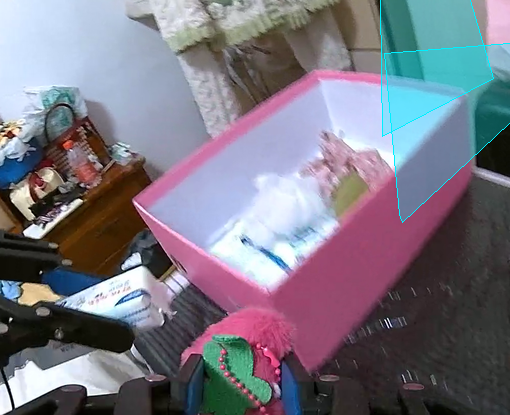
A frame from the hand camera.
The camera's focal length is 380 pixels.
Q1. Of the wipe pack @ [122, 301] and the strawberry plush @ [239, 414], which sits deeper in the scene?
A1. the wipe pack

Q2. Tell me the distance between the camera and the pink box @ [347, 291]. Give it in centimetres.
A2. ~27.0 cm

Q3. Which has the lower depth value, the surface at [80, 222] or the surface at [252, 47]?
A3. the surface at [80, 222]

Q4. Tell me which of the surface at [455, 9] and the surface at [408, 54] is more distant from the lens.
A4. the surface at [408, 54]

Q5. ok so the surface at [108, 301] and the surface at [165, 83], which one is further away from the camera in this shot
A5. the surface at [165, 83]

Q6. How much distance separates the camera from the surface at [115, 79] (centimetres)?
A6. ~144.9 cm

